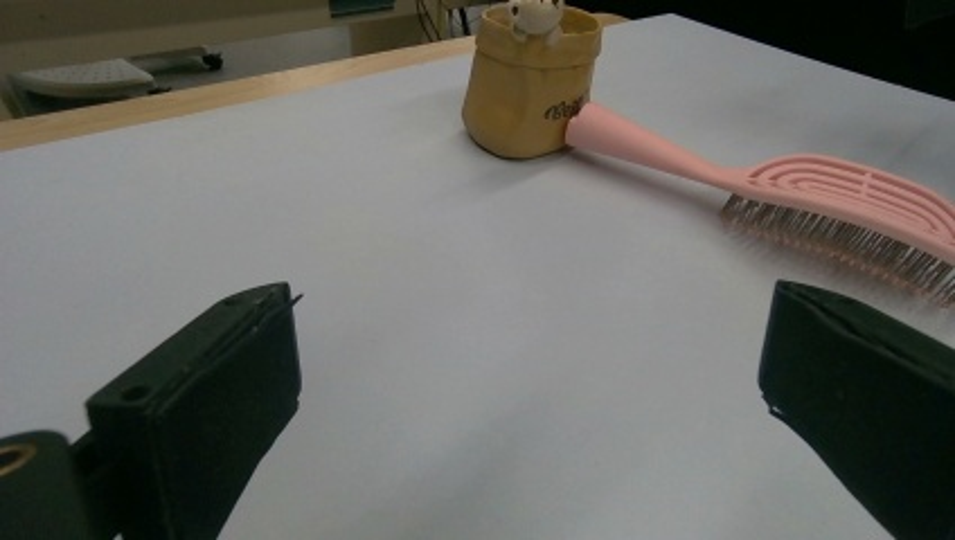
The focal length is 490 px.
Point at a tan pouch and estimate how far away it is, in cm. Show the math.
Position in the image: (528, 84)
Endpoints: (472, 70), (589, 92)
Apparent size = sqrt((589 - 472)**2 + (92 - 70)**2) = 119 px
Actual size ~ 7.5 cm
Depth = focal length * actual size / apparent size = 490 * 7.5 / 119 = 30.9 cm
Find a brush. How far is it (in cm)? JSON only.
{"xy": [814, 201], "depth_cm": 24.7}
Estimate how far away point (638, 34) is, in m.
0.564
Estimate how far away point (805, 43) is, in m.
1.116
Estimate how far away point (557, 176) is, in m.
0.310
